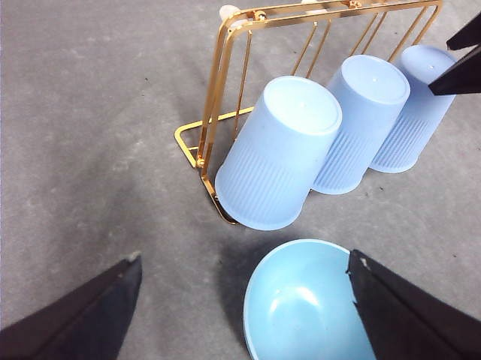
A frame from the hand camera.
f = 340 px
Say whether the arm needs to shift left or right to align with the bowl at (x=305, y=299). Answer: Right.
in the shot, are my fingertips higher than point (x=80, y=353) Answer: Yes.
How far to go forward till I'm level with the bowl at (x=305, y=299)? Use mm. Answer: Roughly 141 mm ahead of the tips.
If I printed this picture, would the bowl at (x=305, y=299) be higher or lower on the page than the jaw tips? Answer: The bowl at (x=305, y=299) is lower in the picture.
